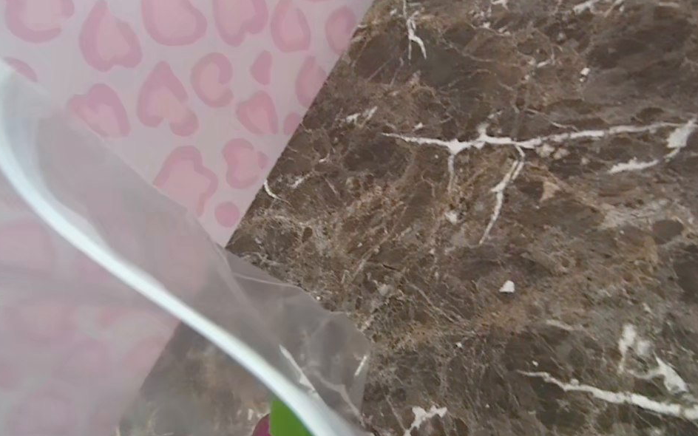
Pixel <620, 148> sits 13in from the camera.
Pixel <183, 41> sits 24in from the camera.
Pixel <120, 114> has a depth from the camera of 23in.
